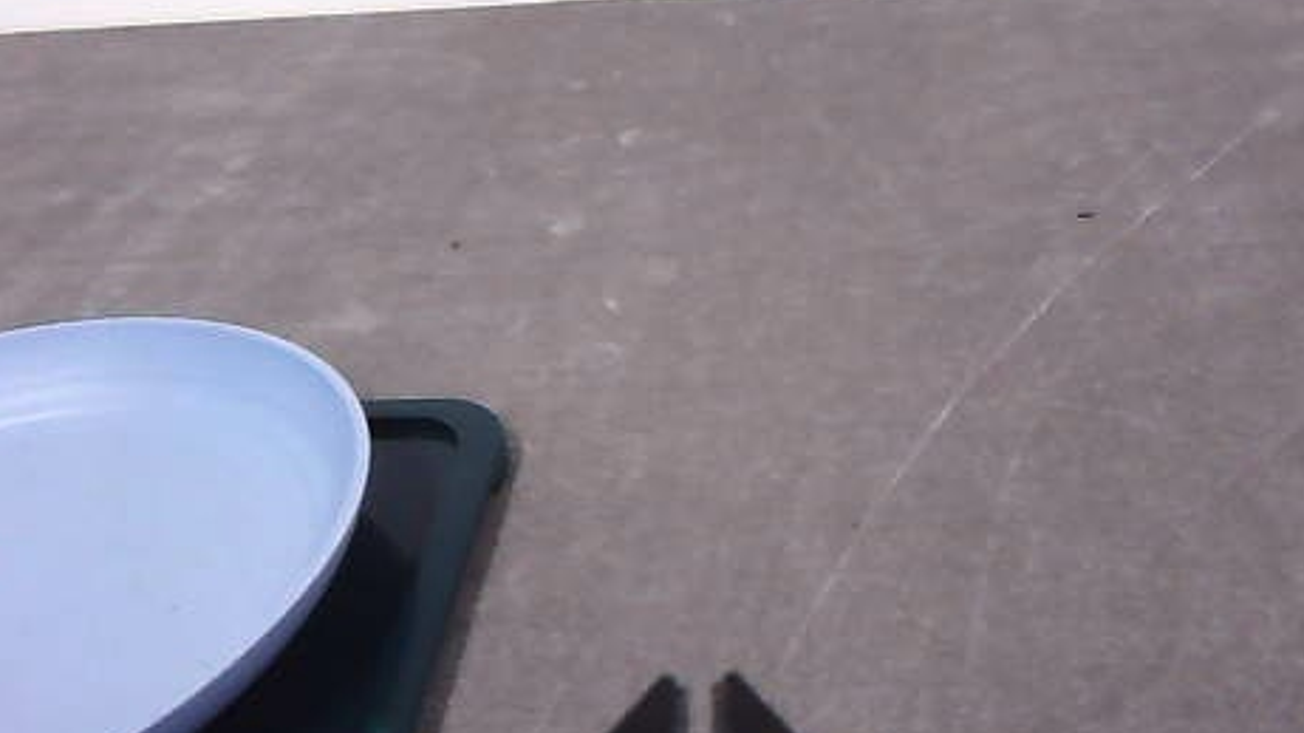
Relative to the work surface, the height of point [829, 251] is 0.000 metres.
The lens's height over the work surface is 0.208 metres.
